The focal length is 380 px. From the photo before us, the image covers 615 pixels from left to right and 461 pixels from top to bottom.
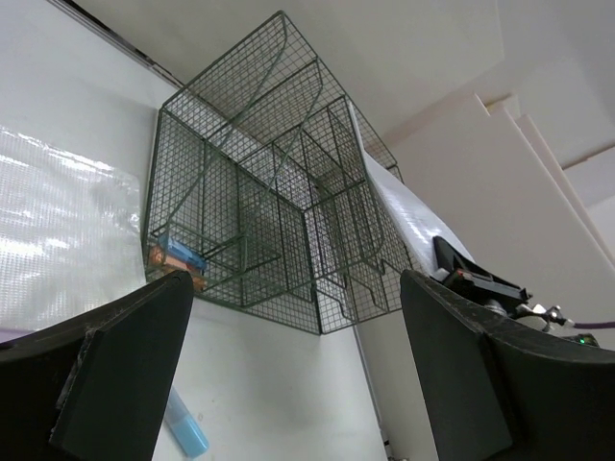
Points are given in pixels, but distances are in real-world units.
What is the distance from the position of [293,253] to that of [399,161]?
41.9 centimetres

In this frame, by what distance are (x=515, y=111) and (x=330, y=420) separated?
926 millimetres

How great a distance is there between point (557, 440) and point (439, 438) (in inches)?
2.04

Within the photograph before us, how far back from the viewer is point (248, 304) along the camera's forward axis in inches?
22.45

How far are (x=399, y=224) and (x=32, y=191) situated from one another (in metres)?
0.41

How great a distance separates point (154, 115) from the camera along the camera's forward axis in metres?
0.58

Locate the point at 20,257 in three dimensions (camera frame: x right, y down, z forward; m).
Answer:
(-0.267, 0.020, 0.343)

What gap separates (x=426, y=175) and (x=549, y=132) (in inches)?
21.62

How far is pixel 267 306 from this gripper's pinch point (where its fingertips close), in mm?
494

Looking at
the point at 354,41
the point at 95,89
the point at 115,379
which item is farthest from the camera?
the point at 354,41

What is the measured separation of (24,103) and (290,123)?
0.53 metres

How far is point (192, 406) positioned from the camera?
0.43 meters

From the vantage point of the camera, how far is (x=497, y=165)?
2.800 feet

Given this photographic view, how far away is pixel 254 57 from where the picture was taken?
27.07 inches

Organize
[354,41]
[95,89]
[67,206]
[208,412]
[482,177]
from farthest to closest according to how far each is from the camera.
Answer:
[482,177]
[354,41]
[95,89]
[208,412]
[67,206]

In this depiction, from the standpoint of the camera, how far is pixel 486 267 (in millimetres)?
814

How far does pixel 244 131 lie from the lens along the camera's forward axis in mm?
800

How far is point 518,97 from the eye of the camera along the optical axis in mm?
991

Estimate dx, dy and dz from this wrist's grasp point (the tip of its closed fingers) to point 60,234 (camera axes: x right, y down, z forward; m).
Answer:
(-0.251, -0.018, 0.233)

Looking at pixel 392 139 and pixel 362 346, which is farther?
pixel 392 139

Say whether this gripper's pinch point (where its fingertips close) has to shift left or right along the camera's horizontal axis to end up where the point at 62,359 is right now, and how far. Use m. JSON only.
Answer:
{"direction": "left", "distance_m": 0.042}

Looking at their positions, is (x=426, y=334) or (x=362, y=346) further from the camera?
(x=362, y=346)

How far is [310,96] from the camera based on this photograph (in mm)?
792

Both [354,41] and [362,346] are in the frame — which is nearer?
[354,41]

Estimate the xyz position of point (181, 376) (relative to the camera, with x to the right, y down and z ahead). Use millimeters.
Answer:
(-150, 163, 436)

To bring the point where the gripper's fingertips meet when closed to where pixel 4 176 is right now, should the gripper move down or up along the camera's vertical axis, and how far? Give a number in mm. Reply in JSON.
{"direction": "up", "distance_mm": 74}

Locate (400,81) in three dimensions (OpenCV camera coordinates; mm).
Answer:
(202, -346, 837)
